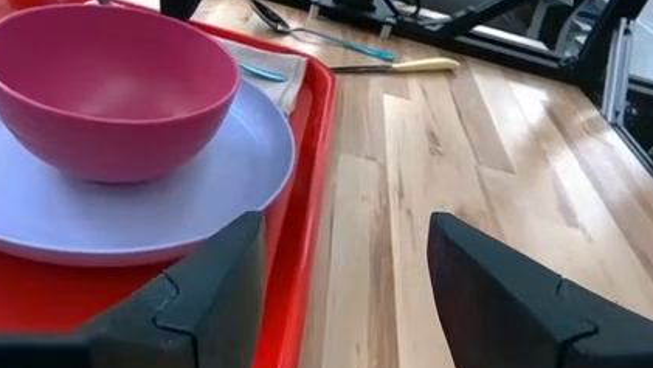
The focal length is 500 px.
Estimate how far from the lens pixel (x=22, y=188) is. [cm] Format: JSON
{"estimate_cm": 30.2}
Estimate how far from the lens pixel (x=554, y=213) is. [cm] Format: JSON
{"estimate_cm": 45.9}
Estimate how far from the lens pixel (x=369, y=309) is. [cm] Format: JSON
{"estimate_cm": 31.4}
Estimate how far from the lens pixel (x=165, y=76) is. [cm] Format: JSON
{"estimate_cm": 36.4}
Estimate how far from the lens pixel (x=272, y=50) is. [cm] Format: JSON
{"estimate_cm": 53.6}
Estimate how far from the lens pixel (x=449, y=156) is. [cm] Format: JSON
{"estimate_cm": 49.2}
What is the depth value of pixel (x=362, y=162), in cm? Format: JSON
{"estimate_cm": 44.4}
